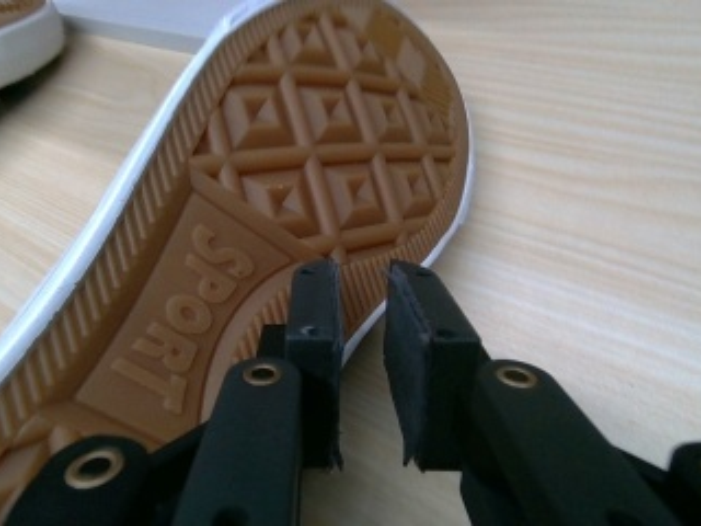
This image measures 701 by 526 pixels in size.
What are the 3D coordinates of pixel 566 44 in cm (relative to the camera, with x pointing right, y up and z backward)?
(10.1, 10.2, -23.1)

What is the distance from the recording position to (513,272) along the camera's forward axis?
0.167 metres

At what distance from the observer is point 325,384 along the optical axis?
7.6cm

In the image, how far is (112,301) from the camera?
0.092 metres

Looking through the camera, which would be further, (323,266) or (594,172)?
(594,172)

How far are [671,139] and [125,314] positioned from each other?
0.202 metres

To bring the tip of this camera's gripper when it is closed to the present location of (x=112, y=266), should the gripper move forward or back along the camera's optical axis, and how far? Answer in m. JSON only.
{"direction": "back", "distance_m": 0.021}

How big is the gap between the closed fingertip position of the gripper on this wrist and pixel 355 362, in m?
0.048

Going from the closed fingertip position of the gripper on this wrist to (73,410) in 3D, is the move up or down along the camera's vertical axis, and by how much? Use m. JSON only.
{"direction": "down", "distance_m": 0.021}

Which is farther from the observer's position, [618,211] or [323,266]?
[618,211]

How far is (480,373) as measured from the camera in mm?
73

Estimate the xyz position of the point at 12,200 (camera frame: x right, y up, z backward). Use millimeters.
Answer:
(-172, 32, -228)

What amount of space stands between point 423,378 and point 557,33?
22.3 cm

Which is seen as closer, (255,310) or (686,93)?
(255,310)

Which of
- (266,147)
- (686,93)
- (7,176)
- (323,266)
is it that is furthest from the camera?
(7,176)

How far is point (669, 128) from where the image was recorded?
194 millimetres

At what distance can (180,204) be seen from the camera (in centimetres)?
10.7

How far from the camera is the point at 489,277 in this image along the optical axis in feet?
0.551

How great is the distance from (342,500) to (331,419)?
0.231ft

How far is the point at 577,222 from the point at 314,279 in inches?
4.72

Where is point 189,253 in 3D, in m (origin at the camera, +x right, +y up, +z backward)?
(-0.037, 0.002, -0.107)

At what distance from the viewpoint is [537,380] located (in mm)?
71

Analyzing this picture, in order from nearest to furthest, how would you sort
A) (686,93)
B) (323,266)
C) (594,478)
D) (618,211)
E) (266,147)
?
(594,478) → (323,266) → (266,147) → (618,211) → (686,93)

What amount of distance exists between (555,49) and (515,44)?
0.059ft

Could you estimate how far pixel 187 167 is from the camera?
0.109m

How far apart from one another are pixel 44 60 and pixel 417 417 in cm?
31.6

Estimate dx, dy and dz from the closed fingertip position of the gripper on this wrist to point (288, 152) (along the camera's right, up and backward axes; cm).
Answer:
(-1.7, 3.7, -1.7)
